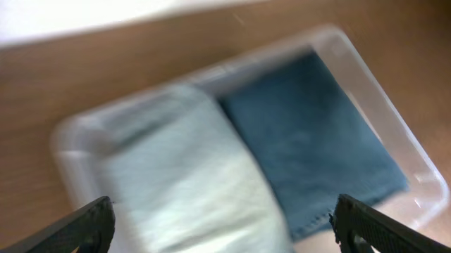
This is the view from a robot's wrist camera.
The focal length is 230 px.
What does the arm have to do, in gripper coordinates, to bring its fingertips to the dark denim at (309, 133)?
right 10.5 cm, down 6.2 cm, forward 18.4 cm

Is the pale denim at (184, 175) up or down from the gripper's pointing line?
down

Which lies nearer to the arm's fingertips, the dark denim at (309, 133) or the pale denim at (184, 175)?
pale denim

